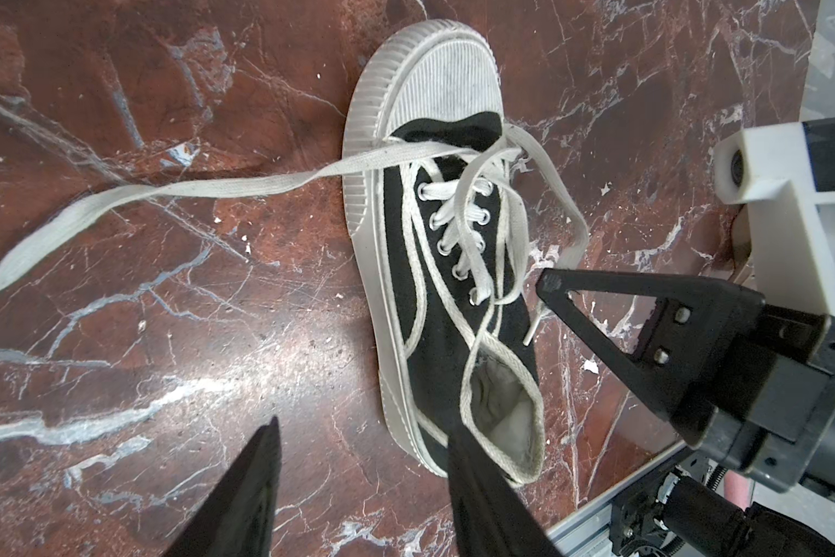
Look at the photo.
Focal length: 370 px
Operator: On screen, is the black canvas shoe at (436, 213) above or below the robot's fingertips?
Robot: above
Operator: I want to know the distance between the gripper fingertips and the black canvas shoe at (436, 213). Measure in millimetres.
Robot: 122
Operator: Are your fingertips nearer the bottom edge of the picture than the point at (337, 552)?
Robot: no
